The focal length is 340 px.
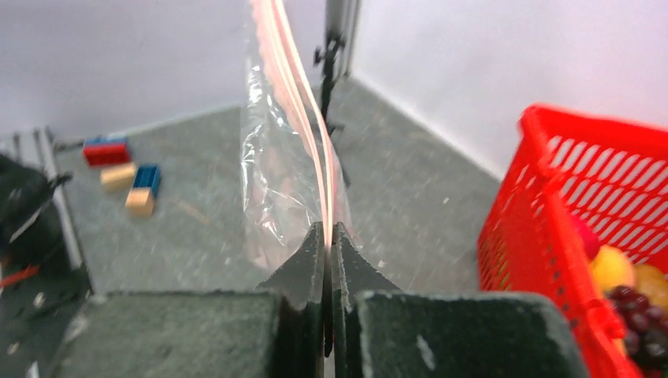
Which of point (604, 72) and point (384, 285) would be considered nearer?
point (384, 285)

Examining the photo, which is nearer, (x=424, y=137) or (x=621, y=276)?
(x=621, y=276)

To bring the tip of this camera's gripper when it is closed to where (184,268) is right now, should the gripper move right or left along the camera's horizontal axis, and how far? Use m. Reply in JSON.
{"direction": "left", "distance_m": 0.204}

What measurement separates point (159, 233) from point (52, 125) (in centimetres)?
37.1

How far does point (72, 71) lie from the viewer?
2.032 ft

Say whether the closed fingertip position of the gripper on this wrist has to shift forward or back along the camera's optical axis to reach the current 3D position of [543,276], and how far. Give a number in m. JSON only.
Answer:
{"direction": "forward", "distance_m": 0.160}

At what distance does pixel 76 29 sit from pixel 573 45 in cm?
83.7

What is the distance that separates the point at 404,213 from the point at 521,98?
315 millimetres

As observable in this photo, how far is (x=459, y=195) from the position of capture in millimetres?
648

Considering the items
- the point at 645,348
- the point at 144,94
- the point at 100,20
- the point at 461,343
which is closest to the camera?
the point at 461,343

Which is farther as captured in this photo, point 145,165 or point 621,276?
point 145,165

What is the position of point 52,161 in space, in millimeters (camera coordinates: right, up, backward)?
(-492, 51, -593)

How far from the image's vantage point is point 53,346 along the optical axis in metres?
0.381

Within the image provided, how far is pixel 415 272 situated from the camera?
512mm

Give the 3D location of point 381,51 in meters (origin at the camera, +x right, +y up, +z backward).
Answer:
(0.127, 0.357, -0.874)

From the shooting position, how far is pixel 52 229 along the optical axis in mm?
449

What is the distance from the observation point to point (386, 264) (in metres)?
0.515

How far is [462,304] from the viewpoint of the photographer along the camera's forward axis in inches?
1.31

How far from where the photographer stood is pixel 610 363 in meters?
0.197

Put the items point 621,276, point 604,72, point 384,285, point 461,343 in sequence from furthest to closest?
point 604,72
point 621,276
point 384,285
point 461,343

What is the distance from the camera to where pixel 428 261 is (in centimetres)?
52.9

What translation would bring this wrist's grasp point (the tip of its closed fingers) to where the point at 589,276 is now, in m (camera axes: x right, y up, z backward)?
(0.187, -0.046, -0.094)

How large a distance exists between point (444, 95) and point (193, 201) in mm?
576

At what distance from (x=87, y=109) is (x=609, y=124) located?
0.871 metres

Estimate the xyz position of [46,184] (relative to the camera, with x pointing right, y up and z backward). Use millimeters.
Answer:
(-338, 7, -399)

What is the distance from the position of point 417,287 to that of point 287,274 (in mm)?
442

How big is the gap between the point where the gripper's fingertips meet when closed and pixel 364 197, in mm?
470
